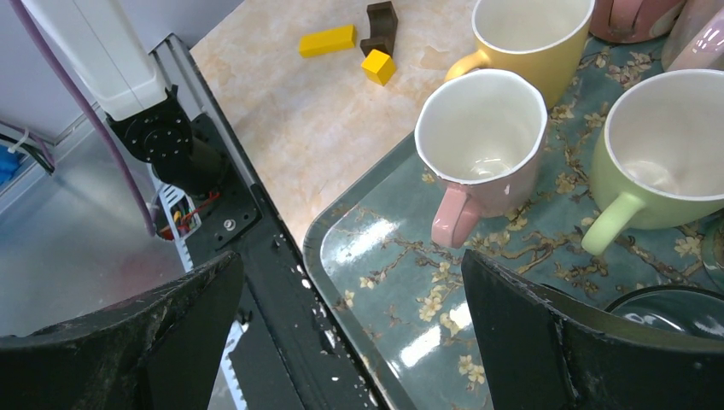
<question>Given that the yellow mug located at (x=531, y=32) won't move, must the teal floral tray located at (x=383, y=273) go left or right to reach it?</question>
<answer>right</answer>
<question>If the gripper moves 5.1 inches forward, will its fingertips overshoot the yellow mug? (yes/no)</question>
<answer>no</answer>
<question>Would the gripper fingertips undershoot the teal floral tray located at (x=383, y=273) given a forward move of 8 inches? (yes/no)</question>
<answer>no</answer>
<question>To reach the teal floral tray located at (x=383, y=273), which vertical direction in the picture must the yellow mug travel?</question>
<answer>down</answer>
